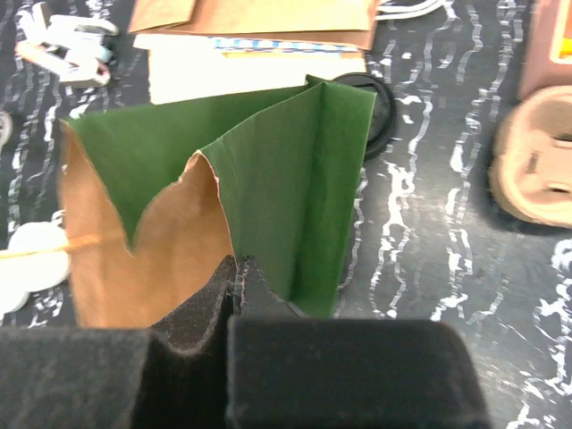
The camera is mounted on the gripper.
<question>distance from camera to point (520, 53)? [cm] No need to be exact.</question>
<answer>Point (520, 53) sits about 39cm away.</answer>
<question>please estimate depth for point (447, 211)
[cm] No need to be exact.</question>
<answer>It's about 40cm away.</answer>
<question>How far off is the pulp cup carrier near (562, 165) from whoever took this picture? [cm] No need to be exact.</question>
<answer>Looks like 34cm.</answer>
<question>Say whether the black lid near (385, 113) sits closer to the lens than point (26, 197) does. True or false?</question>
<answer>true</answer>
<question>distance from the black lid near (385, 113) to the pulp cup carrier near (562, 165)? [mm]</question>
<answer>About 154mm, straight-line.</answer>
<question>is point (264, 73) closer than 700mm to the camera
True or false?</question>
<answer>true</answer>
